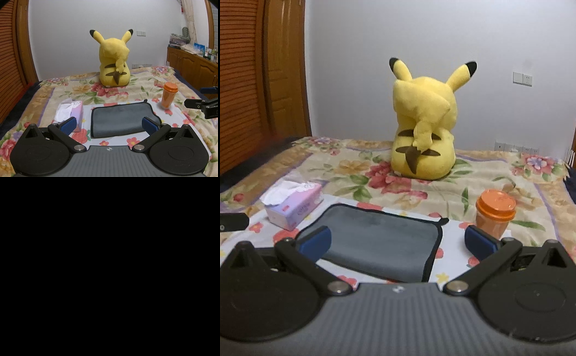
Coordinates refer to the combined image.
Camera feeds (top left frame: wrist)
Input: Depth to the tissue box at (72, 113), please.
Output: About 0.409 m.
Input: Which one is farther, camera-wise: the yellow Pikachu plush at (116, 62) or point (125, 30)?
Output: My answer is point (125, 30).
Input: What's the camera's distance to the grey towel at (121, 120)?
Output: Roughly 0.436 m from the viewpoint.
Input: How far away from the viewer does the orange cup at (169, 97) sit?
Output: About 0.451 m from the camera.
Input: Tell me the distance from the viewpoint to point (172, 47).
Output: It's about 1.496 m away.
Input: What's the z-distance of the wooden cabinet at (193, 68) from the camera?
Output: Looks like 1.102 m.
